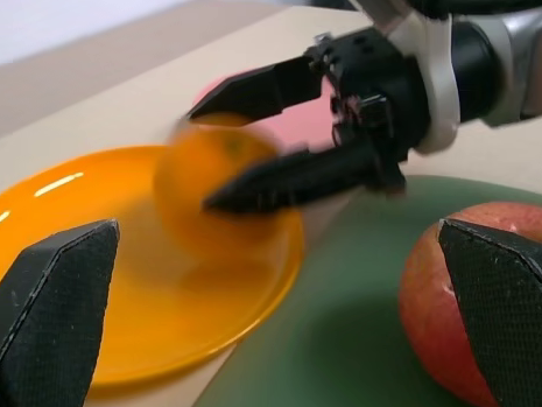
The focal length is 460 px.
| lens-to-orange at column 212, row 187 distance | 21 centimeters |
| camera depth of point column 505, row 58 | 21 centimeters |
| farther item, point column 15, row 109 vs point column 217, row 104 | point column 15, row 109 |
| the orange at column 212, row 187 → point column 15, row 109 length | 34 centimeters |
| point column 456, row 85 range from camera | 20 centimeters |
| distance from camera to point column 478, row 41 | 21 centimeters |
